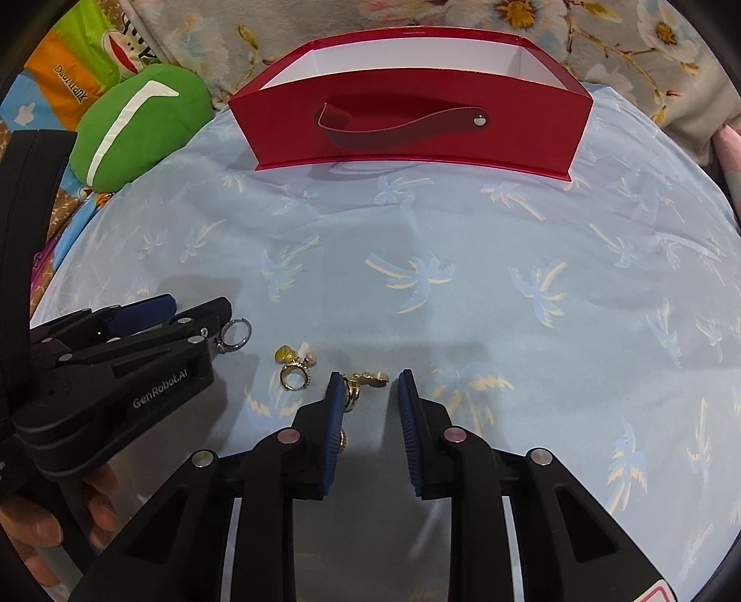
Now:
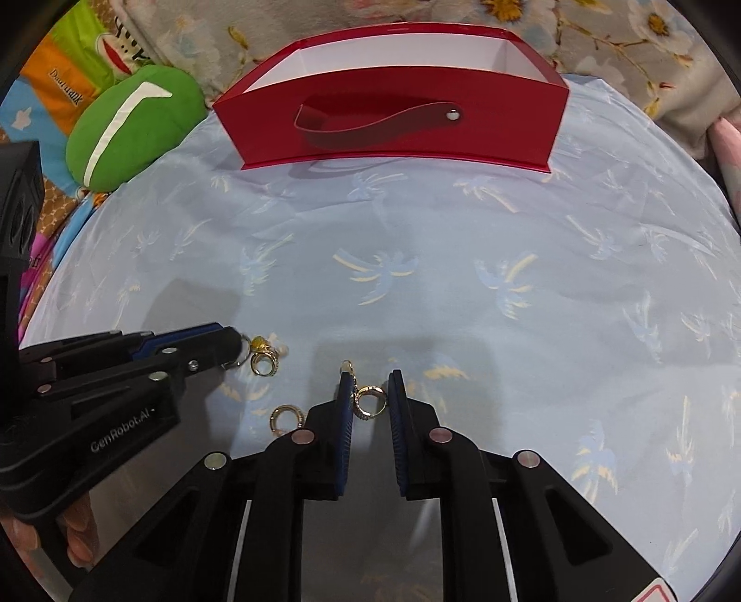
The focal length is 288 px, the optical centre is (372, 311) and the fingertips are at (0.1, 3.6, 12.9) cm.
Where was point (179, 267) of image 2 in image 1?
[191, 269]
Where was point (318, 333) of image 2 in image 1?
[353, 341]
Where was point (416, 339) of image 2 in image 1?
[457, 347]
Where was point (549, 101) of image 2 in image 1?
[572, 109]
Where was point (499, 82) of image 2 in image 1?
[523, 88]
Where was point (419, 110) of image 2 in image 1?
[447, 114]
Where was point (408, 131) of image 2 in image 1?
[434, 135]
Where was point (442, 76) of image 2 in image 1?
[467, 80]
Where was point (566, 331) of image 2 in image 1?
[598, 338]
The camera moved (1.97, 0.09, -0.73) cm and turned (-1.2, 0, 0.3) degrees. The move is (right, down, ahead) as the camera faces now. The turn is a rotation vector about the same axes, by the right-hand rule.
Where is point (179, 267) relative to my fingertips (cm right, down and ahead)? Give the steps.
In image 1: (191, 269)
Lens distortion: too large to triangulate
Depth: about 20.1 cm
Right of the camera: about -16.3 cm
Down from the camera: about -3.7 cm
From the fingertips = (right, down, depth) - fingertips = (-16.3, -3.7, 20.1) - (0.1, 3.6, 12.9) = (-16.4, -7.3, 7.2) cm
Is that point where the fingertips would close? no
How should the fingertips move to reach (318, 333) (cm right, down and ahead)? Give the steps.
In image 1: (353, 341)
Lens distortion: small
Without the rotation = (353, 341) rotated by (1.2, 0, -0.3) degrees = (353, 335)
Disparity in x = 353 - 318 = 35 px
Pixels from centre = 353 - 372 = -19 px
Depth = (focal length * move right - pixels from centre * move ahead) / disparity = (288 * 1.97 - (-19) * (-0.73)) / 35 = (567.36 - 13.87) / 35 = 553.49 / 35 = 15.8 cm
Right of the camera = (x - centre x) * depth / focal length = (318 - 372) * 15.8 / 288 = -3.0 cm
Down from the camera = (y - centre y) * depth / focal length = (333 - 311) * 15.8 / 288 = 1.2 cm
From the fingertips = (right, down, depth) - fingertips = (-3.0, 1.2, 15.8) - (0.1, 3.6, 12.9) = (-3.1, -2.4, 2.9) cm
Is that point where the fingertips would close? no
